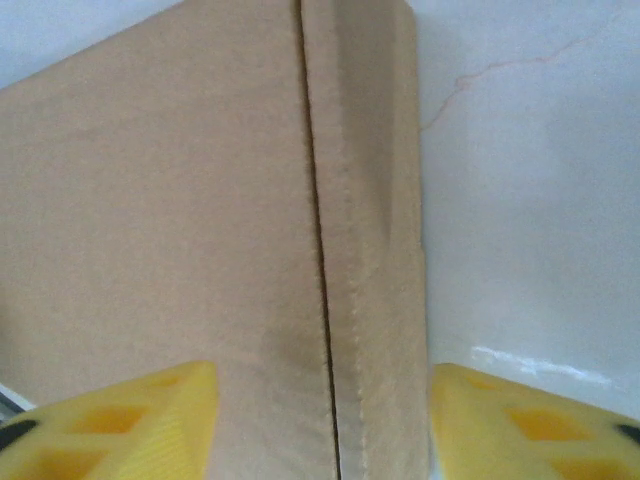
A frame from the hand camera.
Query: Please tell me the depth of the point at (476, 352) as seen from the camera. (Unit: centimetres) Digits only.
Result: 12.6
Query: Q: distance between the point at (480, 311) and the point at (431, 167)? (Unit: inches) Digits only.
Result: 1.9
